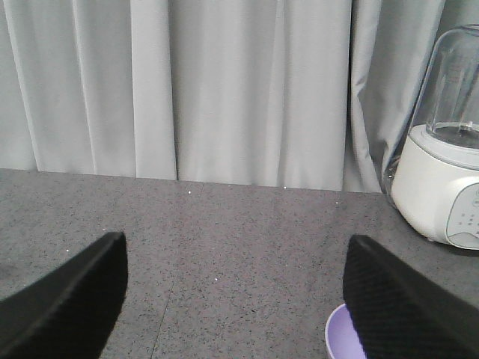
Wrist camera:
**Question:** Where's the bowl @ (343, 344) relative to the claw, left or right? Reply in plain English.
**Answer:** The bowl @ (343, 344)? right.

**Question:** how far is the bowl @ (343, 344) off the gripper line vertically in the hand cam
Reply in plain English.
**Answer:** Nudge it 11.2 inches down.

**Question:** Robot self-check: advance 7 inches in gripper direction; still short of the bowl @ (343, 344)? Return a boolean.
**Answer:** true

